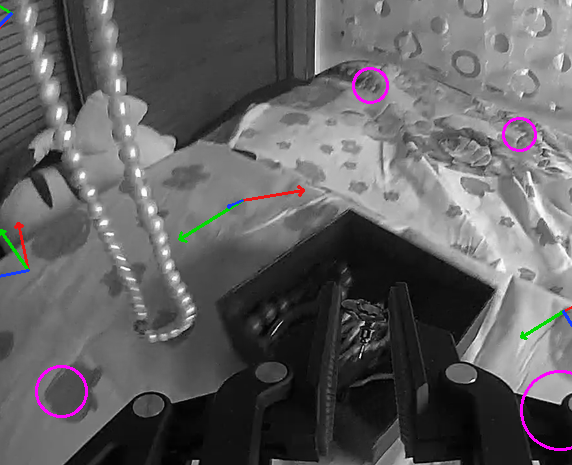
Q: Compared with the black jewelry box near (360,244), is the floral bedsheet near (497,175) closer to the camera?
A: no
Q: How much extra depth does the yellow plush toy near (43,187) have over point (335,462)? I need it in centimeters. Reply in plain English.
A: The distance from the camera to the yellow plush toy near (43,187) minus the distance to point (335,462) comes out to 38.8 cm.
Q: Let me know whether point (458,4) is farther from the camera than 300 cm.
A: no
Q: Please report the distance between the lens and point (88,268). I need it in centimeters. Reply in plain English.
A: Looking through the camera, point (88,268) is about 35.1 cm away.
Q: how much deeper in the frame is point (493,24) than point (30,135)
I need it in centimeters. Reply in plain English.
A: Taking point (30,135) as the reference, point (493,24) is farther away by 77.6 cm.
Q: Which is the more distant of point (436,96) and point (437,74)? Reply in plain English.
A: Ranking point (436,96) and point (437,74) by depth, the farther comes out as point (437,74).
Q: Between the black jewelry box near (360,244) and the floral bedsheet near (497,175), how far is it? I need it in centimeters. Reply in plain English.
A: The distance from the floral bedsheet near (497,175) to the black jewelry box near (360,244) is 74.1 cm.
